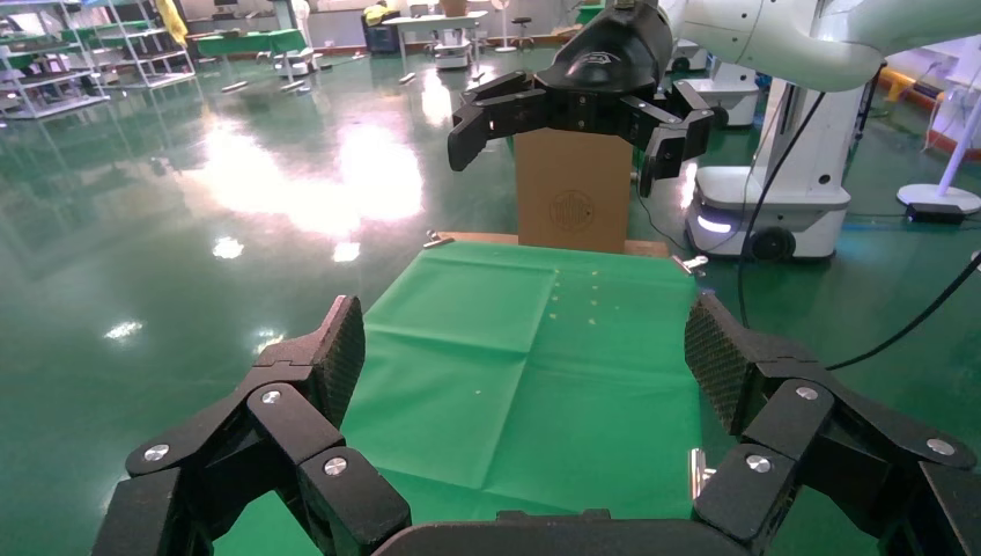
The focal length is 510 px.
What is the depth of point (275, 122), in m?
4.059
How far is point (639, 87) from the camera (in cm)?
31.1
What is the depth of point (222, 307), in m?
2.064
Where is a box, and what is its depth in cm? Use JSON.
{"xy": [574, 167], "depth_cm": 159.9}
